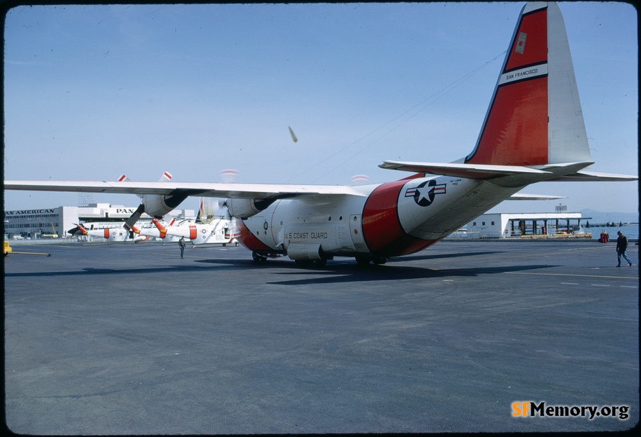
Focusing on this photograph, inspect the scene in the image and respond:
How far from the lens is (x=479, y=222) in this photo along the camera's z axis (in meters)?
72.2

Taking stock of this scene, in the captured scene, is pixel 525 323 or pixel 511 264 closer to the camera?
pixel 525 323

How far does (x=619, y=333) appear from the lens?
793cm

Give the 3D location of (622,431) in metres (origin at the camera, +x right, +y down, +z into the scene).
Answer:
(2.53, 1.78, 4.24)

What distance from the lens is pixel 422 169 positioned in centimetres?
1314

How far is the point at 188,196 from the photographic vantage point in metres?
21.2

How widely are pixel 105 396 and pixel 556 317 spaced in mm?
7789

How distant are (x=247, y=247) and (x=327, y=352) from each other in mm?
21490

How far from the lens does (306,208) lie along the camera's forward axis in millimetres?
23047

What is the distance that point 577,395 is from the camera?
507 centimetres

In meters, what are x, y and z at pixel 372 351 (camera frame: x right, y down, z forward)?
(0.73, 1.87, 7.11)

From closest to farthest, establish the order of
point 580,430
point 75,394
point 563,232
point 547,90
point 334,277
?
1. point 580,430
2. point 75,394
3. point 547,90
4. point 334,277
5. point 563,232

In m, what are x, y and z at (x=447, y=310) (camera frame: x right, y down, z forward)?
(2.61, 1.90, 10.41)

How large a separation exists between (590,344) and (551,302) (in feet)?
13.8

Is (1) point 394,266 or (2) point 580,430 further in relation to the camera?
(1) point 394,266

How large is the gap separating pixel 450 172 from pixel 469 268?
26.3ft

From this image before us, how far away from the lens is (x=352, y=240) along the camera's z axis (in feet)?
67.9

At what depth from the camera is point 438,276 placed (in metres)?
17.6

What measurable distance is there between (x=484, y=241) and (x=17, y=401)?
2109 inches

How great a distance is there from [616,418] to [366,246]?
15798mm

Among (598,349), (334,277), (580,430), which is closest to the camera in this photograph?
(580,430)

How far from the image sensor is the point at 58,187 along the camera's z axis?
18.4 meters

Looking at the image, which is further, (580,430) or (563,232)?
(563,232)
